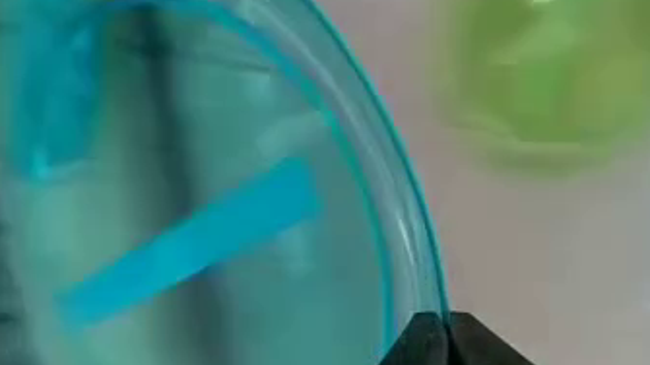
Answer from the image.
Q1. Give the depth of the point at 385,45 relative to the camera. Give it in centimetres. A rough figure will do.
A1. 42

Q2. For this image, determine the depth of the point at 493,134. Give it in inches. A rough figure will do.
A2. 14

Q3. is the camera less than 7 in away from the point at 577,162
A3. no

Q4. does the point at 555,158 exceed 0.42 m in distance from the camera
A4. no

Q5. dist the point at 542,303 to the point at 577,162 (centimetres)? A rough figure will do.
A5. 8

